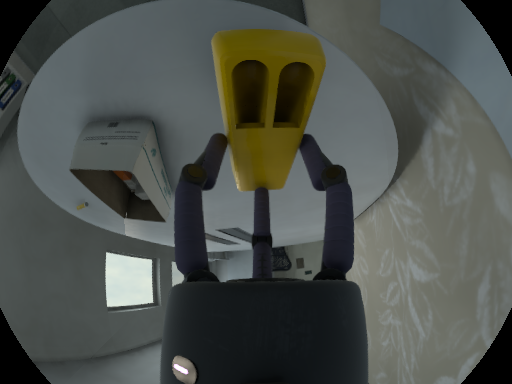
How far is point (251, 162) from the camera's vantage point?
0.403 feet

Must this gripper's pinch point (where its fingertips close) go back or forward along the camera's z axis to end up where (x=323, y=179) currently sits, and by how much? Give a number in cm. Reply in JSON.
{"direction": "back", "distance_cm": 4.8}

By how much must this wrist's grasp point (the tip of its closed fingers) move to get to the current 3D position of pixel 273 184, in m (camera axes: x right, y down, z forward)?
(0.011, 0.012, 0.030)

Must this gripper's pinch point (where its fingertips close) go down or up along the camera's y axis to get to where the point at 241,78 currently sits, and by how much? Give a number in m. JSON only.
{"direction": "up", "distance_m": 0.040}

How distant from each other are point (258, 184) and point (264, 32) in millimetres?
123

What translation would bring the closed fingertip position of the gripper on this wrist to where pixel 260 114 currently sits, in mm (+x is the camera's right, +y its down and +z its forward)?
(-2, -32, -25)

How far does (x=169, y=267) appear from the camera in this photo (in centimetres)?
244.9

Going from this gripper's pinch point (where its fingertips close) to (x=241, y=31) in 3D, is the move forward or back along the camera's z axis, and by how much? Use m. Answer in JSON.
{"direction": "back", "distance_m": 0.072}

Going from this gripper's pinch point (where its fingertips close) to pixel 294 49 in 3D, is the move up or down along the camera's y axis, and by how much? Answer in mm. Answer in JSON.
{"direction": "up", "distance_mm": 39}

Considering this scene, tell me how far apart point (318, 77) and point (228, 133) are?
6.0 centimetres

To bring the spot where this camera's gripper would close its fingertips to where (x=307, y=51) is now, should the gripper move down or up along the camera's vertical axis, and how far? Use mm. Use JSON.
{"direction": "up", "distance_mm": 39}

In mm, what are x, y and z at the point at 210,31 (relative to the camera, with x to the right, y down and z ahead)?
(-38, -134, 92)

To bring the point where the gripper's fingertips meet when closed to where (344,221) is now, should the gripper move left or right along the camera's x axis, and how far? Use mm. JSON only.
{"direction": "right", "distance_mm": 32}

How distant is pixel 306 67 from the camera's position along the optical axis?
0.208ft

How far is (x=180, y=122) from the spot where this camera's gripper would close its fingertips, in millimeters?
134

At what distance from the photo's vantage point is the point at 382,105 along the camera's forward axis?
16.3cm

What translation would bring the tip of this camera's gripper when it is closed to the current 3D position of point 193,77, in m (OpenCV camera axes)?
(-0.067, -0.094, 0.004)

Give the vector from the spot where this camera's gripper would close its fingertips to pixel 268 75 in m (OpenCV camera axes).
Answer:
(0.001, -0.033, -0.066)

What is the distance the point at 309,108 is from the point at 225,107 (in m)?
0.04

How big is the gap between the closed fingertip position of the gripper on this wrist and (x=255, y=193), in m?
0.04
